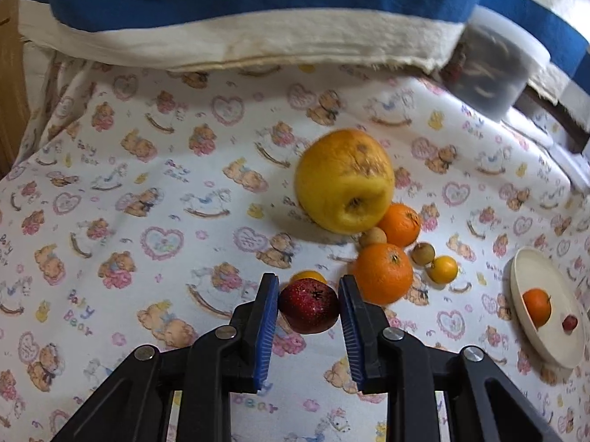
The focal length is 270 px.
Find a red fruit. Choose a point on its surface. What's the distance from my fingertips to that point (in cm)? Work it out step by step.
Where the fingertips would meet: pixel (305, 282), depth ≈ 13.1 cm
Red fruit: pixel (308, 302), depth ≈ 11.1 cm
Forward = object depth - fingertip depth = 11.1 - 13.1 = -2.0 cm
Right of the fingertips ≈ 0.1 cm
Down from the fingertips ≈ 0.4 cm
Total distance = √(forward² + right² + down²) = √((-2.0)² + 0.1² + 0.4²) = 2.0 cm
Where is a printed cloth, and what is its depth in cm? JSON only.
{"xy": [146, 212], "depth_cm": 20.9}
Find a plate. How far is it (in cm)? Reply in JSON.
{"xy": [531, 270], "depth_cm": 29.0}
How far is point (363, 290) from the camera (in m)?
0.195
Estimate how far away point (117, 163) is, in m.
0.252
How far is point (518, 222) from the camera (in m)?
0.284
